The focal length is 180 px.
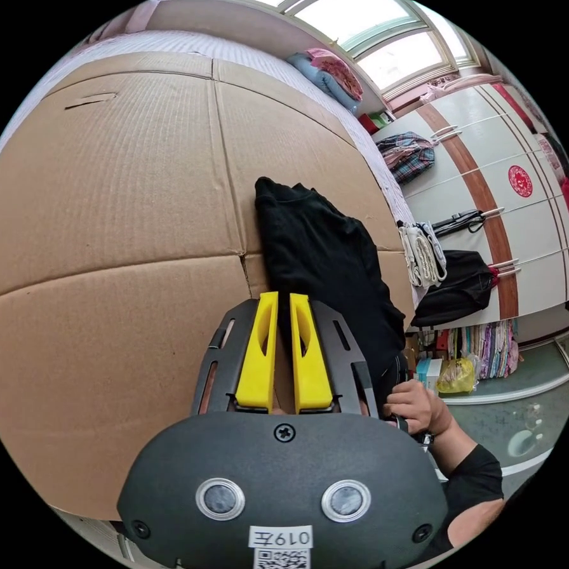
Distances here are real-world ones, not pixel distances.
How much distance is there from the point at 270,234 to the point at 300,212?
104 millimetres

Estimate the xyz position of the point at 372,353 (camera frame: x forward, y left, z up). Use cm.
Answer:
(35.5, -19.9, -15.2)

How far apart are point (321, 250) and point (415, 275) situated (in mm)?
992

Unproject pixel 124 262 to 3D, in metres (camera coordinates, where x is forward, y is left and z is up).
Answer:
(0.158, 0.188, 0.029)

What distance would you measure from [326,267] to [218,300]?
8.78 inches

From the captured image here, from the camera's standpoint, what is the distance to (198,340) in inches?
7.66

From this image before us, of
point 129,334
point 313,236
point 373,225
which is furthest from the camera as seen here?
point 373,225

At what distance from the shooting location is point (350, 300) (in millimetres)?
370

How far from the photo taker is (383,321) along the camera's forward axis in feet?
1.347

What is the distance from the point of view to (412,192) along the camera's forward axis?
213.5cm

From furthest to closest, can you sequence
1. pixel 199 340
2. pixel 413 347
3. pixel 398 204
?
pixel 413 347 > pixel 398 204 > pixel 199 340

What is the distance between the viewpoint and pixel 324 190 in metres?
0.477

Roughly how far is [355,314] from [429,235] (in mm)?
1035

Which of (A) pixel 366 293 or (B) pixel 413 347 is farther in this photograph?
(B) pixel 413 347

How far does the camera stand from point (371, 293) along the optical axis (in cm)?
42.1

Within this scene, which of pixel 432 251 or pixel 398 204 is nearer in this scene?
pixel 432 251

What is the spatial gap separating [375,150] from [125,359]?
7.876ft

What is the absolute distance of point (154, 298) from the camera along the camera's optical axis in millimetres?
174

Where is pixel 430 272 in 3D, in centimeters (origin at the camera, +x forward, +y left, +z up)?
(91.8, -92.6, 9.1)

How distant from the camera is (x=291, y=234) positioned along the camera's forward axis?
0.984 feet

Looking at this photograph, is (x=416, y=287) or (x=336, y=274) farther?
(x=416, y=287)

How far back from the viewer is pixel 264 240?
0.282 meters

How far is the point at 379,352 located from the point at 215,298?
1.223 feet
